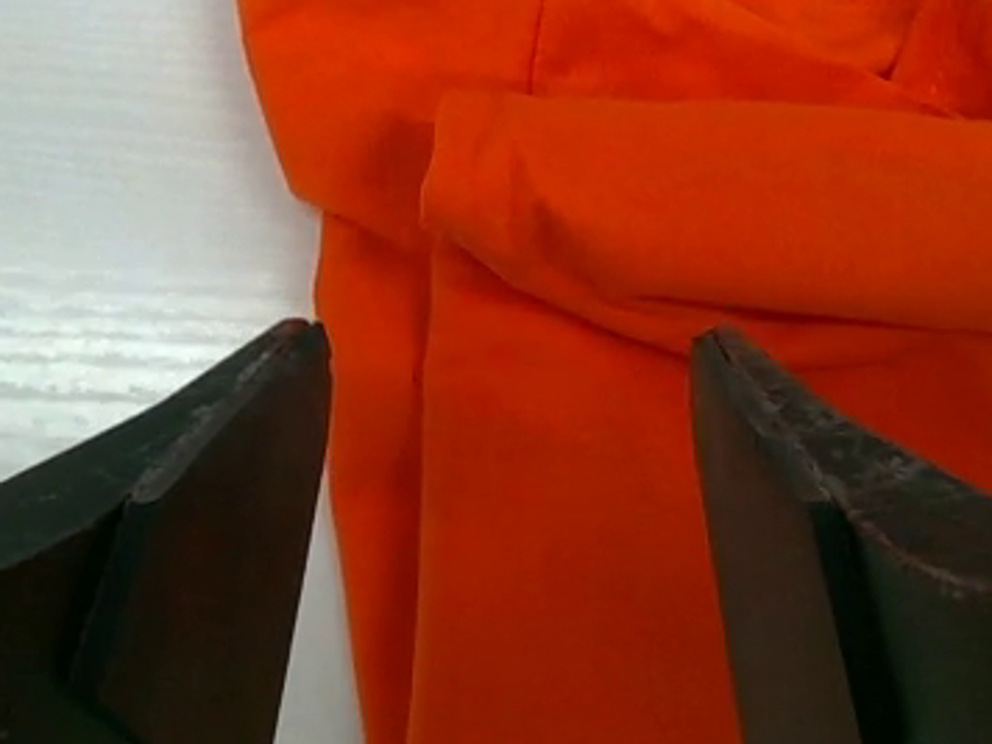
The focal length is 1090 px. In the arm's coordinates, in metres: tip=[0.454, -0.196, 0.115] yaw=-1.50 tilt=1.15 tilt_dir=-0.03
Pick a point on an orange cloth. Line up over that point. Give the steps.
Orange cloth: pixel (957, 143)
Where the gripper would land: (446, 400)
Offset right in the image: about 0.104 m
Offset up in the image: about 0.052 m
Image right, in the arm's axes = (cos(yaw), sin(yaw)) = (cos(-1.50), sin(-1.50)) = (0.071, -0.997)
Image up, in the arm's axes = (-sin(yaw), cos(yaw)) = (0.997, 0.071)
Move = offset right * image right + offset up * image up = 0.104 * (0.071, -0.997) + 0.052 * (0.997, 0.071) = (0.059, -0.100) m
Goal = tip + move = (0.454, -0.196) + (0.059, -0.100) = (0.513, -0.296) m
Distance to move = sqrt(0.059^2 + (-0.100)^2) = 0.116 m
Already lined up (within 0.02 m)? 0.116 >= 0.02, so no
